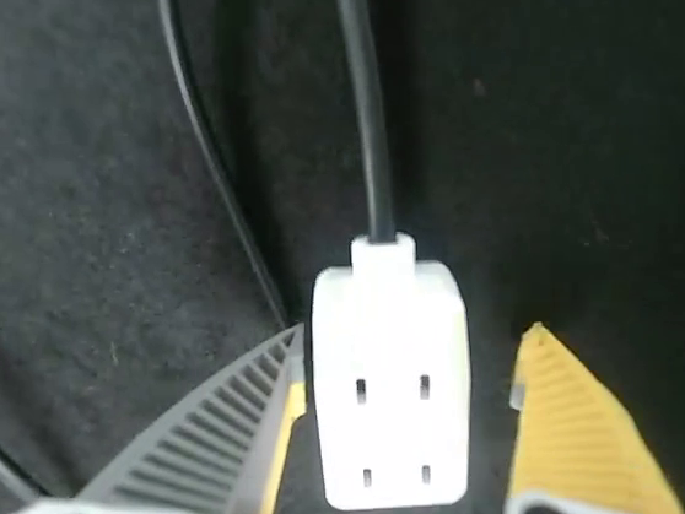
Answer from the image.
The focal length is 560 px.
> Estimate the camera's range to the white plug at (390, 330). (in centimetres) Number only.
10.1
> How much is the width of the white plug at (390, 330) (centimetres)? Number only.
2.9
